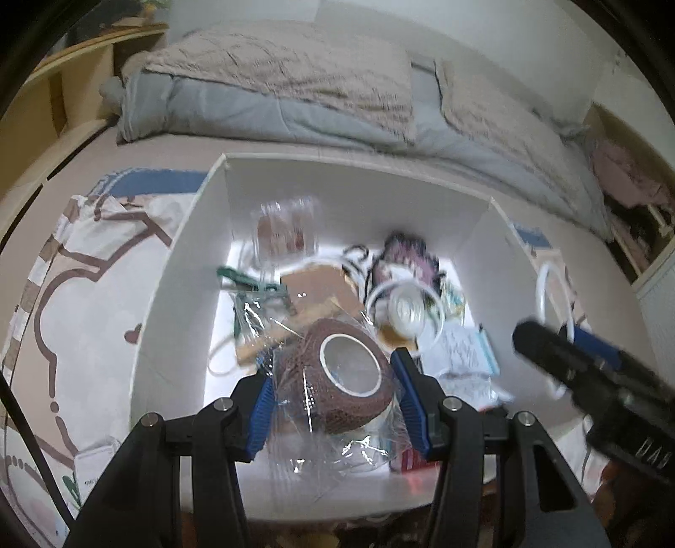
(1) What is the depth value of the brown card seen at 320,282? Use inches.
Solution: 10 inches
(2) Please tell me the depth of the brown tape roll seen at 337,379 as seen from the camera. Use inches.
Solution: 4 inches
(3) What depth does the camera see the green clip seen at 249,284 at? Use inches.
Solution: 9 inches
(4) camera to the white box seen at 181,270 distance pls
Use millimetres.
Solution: 146 millimetres
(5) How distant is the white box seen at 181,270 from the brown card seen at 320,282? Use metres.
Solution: 0.13 metres
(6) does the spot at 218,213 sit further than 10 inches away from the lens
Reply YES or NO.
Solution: NO
